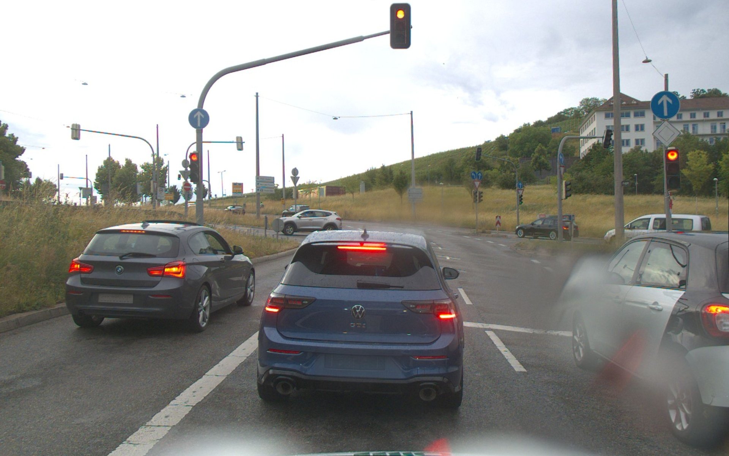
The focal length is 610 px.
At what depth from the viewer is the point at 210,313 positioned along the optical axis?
8715 mm

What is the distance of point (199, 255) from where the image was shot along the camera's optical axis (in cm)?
854

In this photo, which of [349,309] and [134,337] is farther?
[134,337]

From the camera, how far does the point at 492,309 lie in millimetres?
11952

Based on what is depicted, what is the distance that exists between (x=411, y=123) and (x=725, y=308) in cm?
6465

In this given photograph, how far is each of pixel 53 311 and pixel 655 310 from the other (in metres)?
8.16

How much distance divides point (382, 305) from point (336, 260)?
1.86 ft

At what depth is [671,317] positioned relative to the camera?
4.91 metres

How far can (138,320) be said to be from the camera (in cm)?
790

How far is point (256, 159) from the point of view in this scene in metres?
58.2

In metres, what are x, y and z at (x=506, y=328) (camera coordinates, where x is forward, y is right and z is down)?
(9.53, 2.11, 1.54)

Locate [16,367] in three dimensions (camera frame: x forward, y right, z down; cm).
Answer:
(624, -360, 139)

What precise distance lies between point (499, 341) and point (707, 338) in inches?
156

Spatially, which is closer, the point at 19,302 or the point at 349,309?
the point at 349,309

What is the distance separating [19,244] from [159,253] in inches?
119

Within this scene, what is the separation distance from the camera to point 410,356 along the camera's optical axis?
460 cm

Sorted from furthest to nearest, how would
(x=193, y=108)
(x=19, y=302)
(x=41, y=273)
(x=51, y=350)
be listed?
(x=193, y=108) > (x=41, y=273) > (x=19, y=302) > (x=51, y=350)

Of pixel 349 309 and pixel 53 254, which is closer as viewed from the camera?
pixel 349 309

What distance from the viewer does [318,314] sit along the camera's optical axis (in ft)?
15.7

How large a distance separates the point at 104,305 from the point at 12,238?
341 cm

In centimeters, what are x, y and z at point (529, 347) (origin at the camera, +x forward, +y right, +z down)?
(797, 207, 152)

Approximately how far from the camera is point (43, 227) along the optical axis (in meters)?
11.4

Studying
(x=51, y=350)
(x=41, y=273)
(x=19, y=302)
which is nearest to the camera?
(x=51, y=350)
